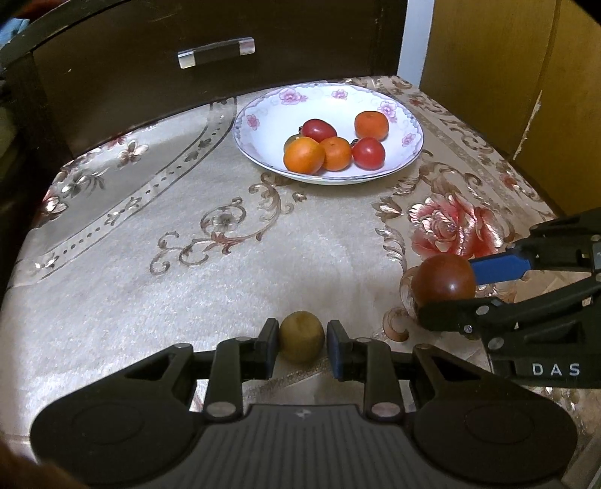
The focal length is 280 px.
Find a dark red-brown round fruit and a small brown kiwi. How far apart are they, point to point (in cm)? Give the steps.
Dark red-brown round fruit: at (443, 278), depth ≈ 14.3 cm
Small brown kiwi: at (301, 341), depth ≈ 13.7 cm
Gap across the image ≈ 8.6 cm
Depth gap = 14.3 - 13.7 = 0.6 cm
Distance = √(gap across the image² + depth gap²) = √(8.6² + 0.6²) = 8.6 cm
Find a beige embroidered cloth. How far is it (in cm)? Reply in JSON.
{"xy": [188, 245], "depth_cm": 19.9}
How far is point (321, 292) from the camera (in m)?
0.18
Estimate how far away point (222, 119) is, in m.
0.29
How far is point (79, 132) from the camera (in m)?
0.24
